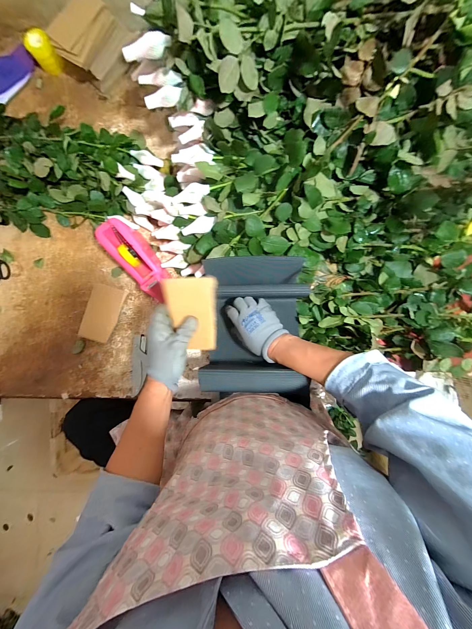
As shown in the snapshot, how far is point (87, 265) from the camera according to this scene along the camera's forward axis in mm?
635

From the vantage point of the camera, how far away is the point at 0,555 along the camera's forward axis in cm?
133.1

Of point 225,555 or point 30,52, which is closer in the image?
point 225,555

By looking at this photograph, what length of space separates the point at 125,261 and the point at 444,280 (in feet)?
2.444

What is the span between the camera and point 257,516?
0.632 feet

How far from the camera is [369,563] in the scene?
15.0 centimetres

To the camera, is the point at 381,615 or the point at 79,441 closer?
the point at 381,615

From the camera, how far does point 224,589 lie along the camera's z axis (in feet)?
0.535

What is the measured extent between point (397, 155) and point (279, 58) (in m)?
0.282

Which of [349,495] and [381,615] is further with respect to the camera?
[349,495]

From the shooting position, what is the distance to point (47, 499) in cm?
140.1

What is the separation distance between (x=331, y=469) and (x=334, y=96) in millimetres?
641

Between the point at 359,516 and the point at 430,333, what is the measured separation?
48.8 cm

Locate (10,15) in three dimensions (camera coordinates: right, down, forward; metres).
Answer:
(-0.592, -0.786, 0.631)

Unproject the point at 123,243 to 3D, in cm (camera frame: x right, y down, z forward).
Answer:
(-25.6, -16.3, 54.8)

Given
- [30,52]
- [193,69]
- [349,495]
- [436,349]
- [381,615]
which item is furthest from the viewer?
[30,52]

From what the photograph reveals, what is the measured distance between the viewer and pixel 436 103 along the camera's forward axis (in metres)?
0.417

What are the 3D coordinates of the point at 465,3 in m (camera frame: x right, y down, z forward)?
(0.356, -0.483, 0.372)

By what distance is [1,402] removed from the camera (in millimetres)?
1346

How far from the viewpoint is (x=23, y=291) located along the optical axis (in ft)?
2.068

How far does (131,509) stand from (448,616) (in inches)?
13.65

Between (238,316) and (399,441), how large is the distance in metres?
0.326

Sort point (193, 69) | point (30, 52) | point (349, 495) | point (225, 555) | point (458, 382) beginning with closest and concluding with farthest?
point (225, 555), point (349, 495), point (193, 69), point (30, 52), point (458, 382)
